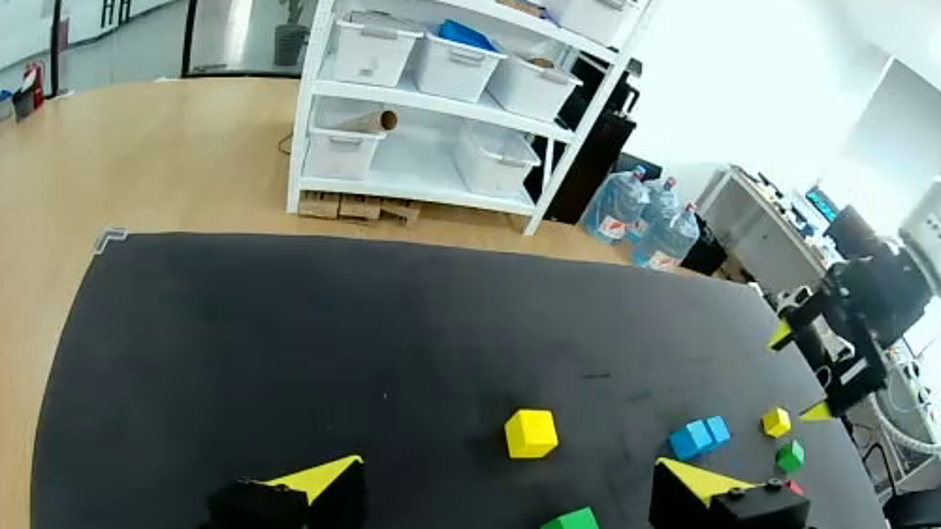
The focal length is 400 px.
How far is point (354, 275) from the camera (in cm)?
37.0
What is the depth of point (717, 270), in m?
2.83
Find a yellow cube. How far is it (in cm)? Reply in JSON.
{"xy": [533, 428], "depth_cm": 30.1}
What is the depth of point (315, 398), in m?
0.28
